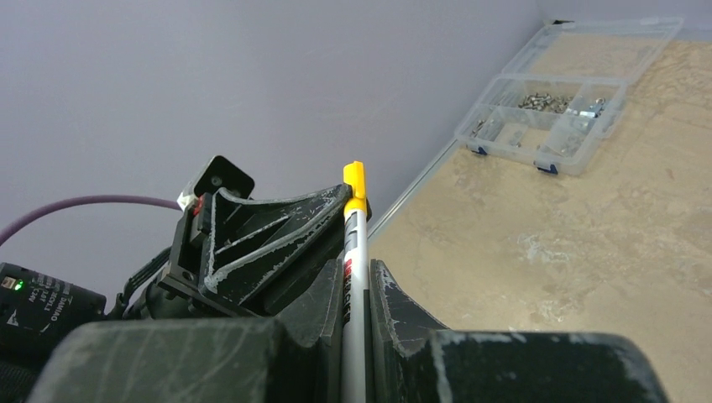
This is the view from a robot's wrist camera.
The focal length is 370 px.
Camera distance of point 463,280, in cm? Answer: approx. 48.9 centimetres
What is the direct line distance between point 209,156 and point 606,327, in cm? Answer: approx. 52.0 centimetres
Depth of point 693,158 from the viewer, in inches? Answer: approx. 15.6 inches
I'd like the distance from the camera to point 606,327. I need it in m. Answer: approx. 0.365 metres
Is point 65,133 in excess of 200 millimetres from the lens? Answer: yep
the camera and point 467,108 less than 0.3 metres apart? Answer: nope
